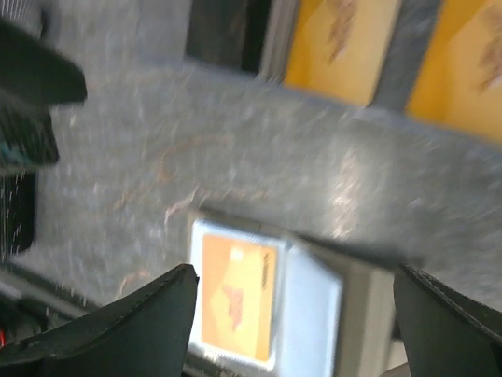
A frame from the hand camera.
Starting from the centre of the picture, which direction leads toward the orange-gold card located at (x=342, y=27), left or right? right
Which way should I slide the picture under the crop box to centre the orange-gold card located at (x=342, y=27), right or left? left
